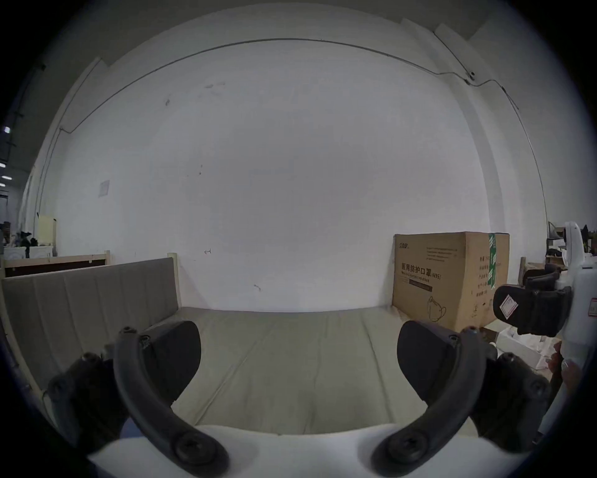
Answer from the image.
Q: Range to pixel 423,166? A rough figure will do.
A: Approx. 109 cm.
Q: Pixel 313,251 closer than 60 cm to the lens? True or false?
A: False.
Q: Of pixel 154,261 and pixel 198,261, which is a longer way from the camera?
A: Pixel 198,261.
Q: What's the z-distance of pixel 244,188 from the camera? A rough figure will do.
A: Approx. 107 cm.
